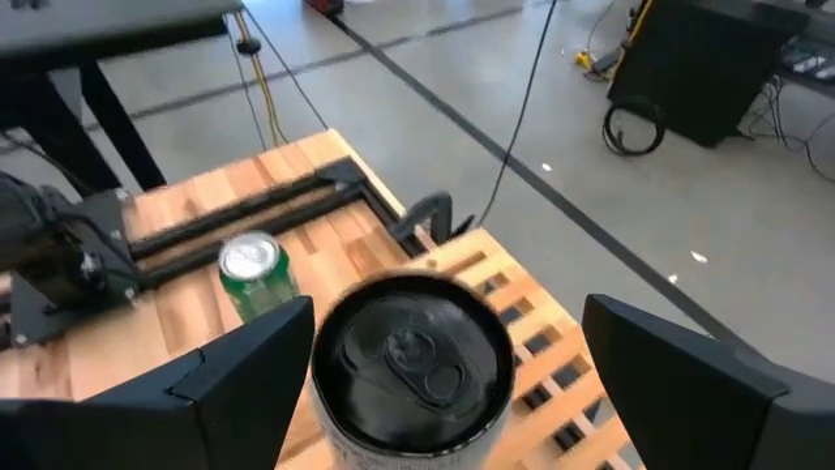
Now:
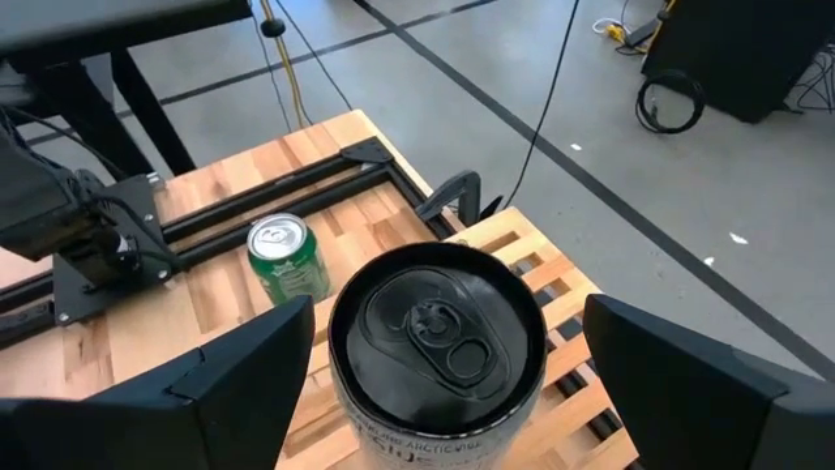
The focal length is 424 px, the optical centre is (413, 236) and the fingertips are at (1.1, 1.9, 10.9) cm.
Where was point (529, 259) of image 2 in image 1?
[495, 278]
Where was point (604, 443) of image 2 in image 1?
[566, 454]
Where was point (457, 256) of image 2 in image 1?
[429, 283]
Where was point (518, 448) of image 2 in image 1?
[491, 462]
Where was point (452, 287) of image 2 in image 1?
[425, 314]
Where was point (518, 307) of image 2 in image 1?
[487, 330]
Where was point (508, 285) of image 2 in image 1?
[476, 310]
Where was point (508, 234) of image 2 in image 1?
[476, 254]
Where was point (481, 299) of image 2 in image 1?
[453, 325]
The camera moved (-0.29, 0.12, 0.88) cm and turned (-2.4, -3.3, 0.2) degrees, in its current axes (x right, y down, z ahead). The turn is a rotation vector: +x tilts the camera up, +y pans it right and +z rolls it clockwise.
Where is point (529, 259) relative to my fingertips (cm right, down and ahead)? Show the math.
In image 1: (495, 278)
Lens distortion: small
Without the rotation = (495, 278) rotated by (2.4, 3.3, -0.2) degrees = (520, 260)
Parallax in x = 520 - 529 = -9 px, too small to triangulate
Estimated depth ≈ 31.1 cm
Right of the camera = (x - centre x) · depth / focal length = (529 - 413) · 31.1 / 424 = 8.5 cm
Down from the camera = (y - centre y) · depth / focal length = (259 - 236) · 31.1 / 424 = 1.7 cm
Offset = (right, down, depth) - fingertips = (8.5, 1.7, 31.1) - (1.1, 1.9, 10.9) = (7.4, -0.2, 20.2) cm
Is that point where the fingertips would close? no
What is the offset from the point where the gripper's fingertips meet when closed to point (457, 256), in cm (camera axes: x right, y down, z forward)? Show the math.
In image 1: (429, 283)
Lens distortion: small
Without the rotation = (429, 283) rotated by (2.4, 3.3, -0.2) degrees = (454, 265)
Parallax in y = 265 - 256 = 9 px, too small to triangulate
Estimated depth ≈ 12.4 cm
Right of the camera = (x - centre x) · depth / focal length = (457 - 413) · 12.4 / 424 = 1.3 cm
Down from the camera = (y - centre y) · depth / focal length = (256 - 236) · 12.4 / 424 = 0.6 cm
Offset = (right, down, depth) - fingertips = (1.3, 0.6, 12.4) - (1.1, 1.9, 10.9) = (0.2, -1.3, 1.5) cm
Is that point where the fingertips would close? no
